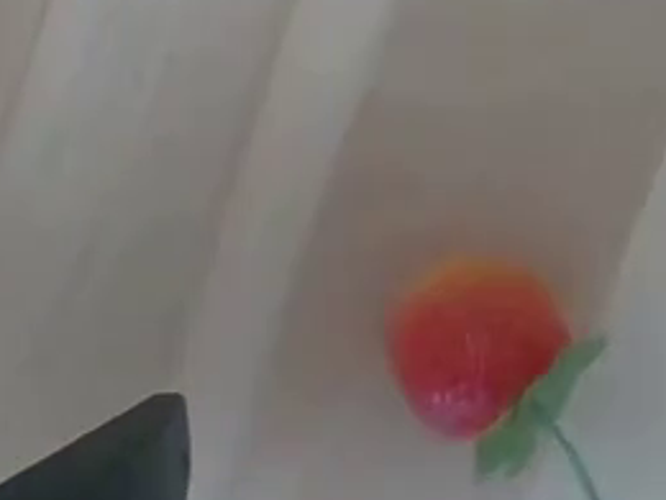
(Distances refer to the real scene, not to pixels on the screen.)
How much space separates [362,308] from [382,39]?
4.0cm

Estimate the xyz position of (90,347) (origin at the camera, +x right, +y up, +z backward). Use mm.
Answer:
(-36, -15, -123)

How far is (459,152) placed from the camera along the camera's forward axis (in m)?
0.126

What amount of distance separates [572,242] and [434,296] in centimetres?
2.3

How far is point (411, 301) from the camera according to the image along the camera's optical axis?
12.7 centimetres

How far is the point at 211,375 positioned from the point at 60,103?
0.045m

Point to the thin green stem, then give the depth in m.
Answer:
[585,493], 0.134 m

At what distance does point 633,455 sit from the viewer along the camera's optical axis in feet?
0.442

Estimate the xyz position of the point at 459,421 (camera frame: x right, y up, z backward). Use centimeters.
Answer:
(2.0, -2.7, -12.7)

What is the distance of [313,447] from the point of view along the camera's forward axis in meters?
0.128

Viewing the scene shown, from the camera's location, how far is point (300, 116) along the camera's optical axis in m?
0.123

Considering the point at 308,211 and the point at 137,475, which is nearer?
the point at 137,475

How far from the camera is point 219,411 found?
12.6cm

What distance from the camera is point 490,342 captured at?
0.404ft

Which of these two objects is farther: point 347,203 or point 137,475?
point 347,203

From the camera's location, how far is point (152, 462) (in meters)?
0.106

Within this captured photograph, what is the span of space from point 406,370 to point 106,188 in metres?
0.052

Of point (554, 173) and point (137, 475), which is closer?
point (137, 475)
